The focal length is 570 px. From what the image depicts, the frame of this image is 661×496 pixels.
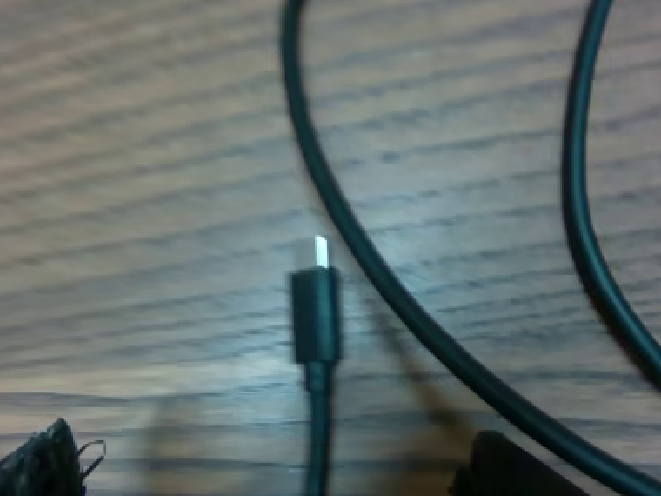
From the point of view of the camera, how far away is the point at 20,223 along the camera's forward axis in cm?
14.0

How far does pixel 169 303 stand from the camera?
0.133 metres

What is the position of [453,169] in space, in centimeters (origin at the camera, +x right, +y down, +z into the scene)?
(2.9, -1.9, 13.7)

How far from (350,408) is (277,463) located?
0.066 ft

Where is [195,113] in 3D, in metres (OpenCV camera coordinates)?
(-0.035, -0.035, 0.144)

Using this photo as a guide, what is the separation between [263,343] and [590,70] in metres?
0.101

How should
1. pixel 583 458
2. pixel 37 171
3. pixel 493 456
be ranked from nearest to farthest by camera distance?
pixel 493 456 < pixel 583 458 < pixel 37 171

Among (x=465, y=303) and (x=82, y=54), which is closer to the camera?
(x=465, y=303)

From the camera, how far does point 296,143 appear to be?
0.141 m

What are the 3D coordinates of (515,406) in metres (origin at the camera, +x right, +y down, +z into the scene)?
(0.037, 0.032, 0.117)

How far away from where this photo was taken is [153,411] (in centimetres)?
12.7

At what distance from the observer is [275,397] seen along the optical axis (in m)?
0.126

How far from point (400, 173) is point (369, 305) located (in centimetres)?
3.3

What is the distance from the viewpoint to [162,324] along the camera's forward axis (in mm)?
132

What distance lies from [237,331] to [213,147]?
0.047 metres

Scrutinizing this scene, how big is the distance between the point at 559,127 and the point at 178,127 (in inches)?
3.68

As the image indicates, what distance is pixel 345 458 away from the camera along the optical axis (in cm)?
12.3

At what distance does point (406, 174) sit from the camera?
0.137 meters

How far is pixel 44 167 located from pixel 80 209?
0.055 feet

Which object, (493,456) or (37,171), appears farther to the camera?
(37,171)

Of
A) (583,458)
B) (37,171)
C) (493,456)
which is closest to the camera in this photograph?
(493,456)

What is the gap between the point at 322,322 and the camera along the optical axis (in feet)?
0.411

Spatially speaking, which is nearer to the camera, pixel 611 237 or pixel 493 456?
pixel 493 456
